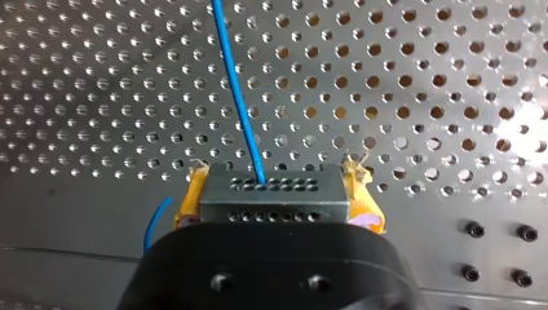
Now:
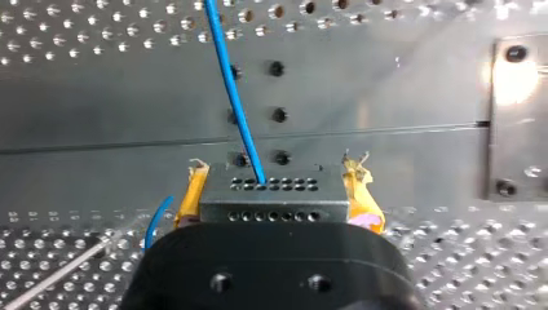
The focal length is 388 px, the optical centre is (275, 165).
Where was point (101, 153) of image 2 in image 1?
hidden
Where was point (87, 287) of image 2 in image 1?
out of view
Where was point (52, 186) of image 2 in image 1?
hidden
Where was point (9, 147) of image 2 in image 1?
hidden
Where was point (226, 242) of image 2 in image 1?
on the gripper
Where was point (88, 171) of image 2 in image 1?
hidden
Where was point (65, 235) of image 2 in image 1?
out of view
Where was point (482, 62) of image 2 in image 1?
out of view
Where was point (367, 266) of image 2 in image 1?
on the gripper
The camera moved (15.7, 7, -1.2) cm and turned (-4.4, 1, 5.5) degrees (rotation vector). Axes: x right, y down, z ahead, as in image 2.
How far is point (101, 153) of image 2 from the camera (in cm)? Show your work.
In image 1: hidden, so can't triangulate
Depth: about 32.2 cm
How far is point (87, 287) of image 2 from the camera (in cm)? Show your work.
In image 1: out of view, so can't triangulate
Depth: about 35.6 cm
